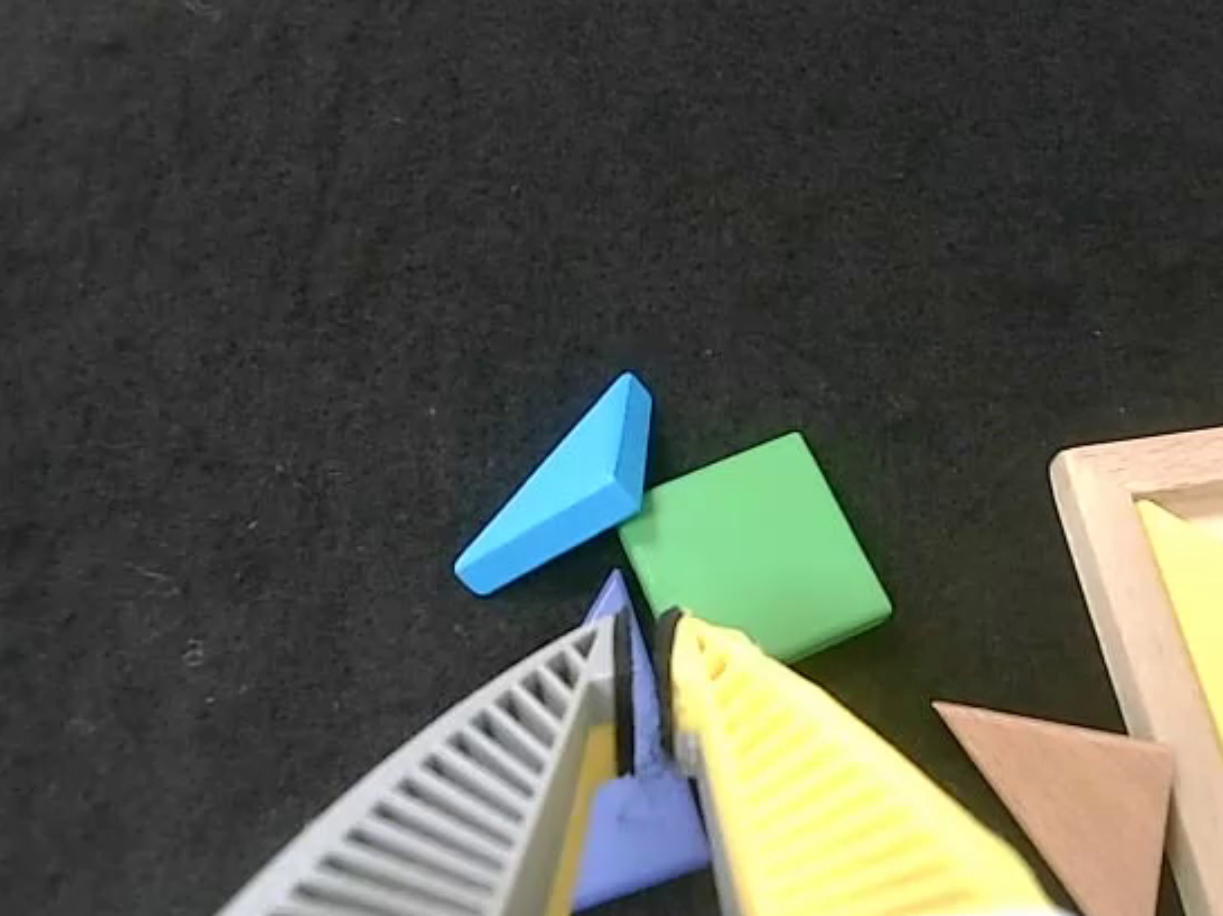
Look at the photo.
1. How much does the blue triangle at 558,493 measure along its longest side?
a. 22.7 cm b. 3.9 cm c. 7.0 cm d. 12.6 cm
b
2. Work out how far the brown triangle at 1065,800 is from the camera's viewpoint.
a. 25.3 cm b. 15.6 cm
b
